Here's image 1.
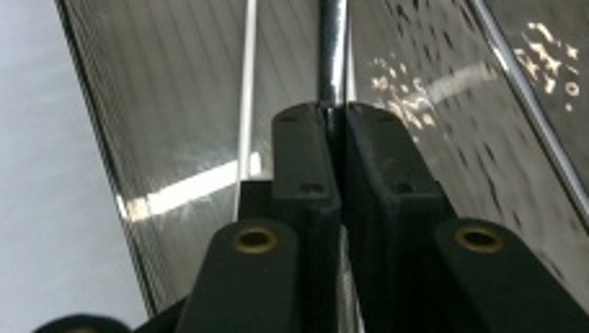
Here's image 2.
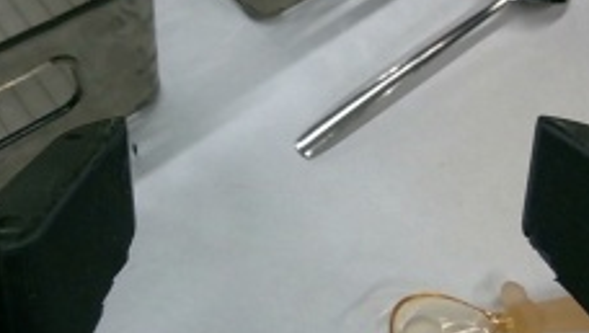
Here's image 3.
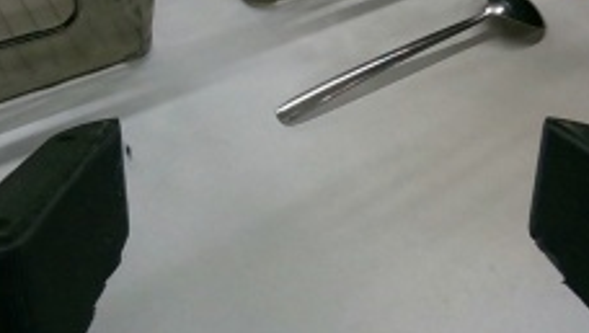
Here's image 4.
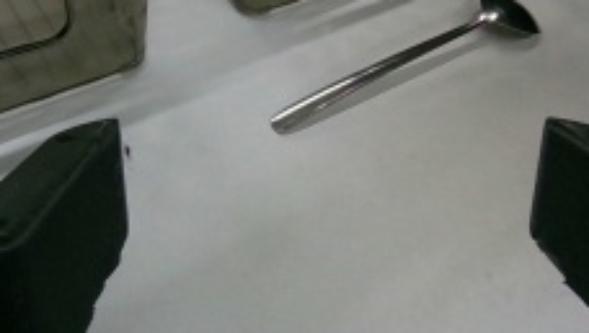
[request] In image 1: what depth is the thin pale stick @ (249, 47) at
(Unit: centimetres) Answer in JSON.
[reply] {"result_cm": 28.0}
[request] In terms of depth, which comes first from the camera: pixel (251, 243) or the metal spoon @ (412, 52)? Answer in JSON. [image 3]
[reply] {"result": "pixel (251, 243)"}
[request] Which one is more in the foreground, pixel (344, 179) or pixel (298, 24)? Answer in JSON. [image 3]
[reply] {"result": "pixel (344, 179)"}
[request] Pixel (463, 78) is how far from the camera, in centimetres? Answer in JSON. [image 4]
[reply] {"result_cm": 27.7}
